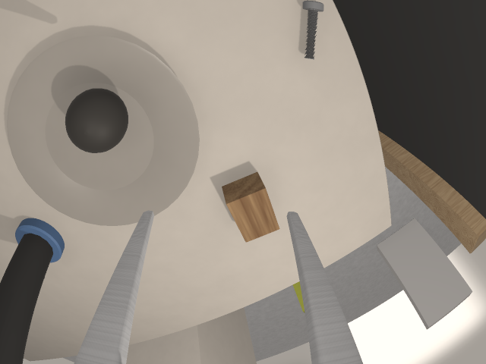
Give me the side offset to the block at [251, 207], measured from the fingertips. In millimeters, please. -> right 38
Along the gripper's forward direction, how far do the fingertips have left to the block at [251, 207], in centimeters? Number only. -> 12.5
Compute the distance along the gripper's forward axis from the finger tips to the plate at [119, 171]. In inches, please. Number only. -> 5.6
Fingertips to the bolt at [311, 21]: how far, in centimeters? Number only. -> 22.4
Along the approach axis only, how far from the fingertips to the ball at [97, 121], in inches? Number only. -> 3.6
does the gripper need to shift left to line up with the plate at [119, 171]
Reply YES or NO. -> YES
